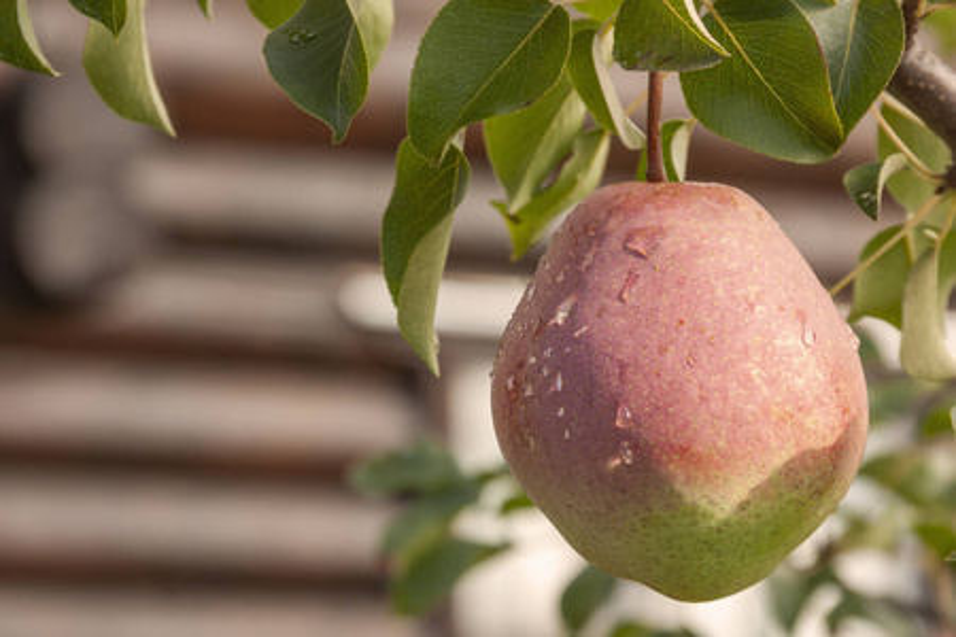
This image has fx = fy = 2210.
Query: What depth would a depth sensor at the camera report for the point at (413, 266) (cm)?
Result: Roughly 46.2 cm from the viewpoint.
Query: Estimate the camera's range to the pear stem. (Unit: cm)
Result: Somewhere near 45.2 cm.
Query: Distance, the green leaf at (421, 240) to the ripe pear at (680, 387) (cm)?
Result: I get 7.1 cm.
